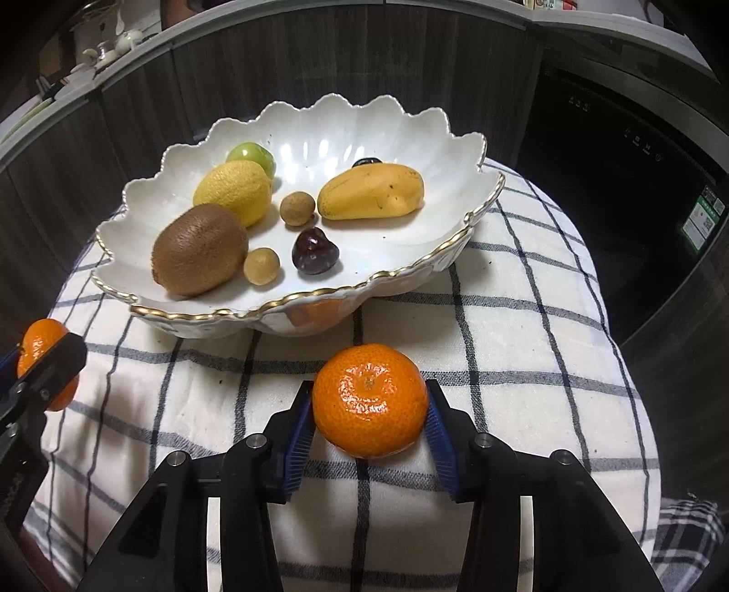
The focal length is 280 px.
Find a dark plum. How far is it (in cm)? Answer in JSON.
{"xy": [315, 253], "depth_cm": 15.5}
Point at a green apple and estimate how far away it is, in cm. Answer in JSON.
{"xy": [249, 150], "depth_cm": 19.3}
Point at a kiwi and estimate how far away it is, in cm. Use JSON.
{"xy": [201, 249], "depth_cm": 13.1}
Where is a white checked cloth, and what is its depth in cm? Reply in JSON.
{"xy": [510, 329], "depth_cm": 15.5}
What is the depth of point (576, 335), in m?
0.15
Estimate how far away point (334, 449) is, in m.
0.12
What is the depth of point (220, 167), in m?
0.16
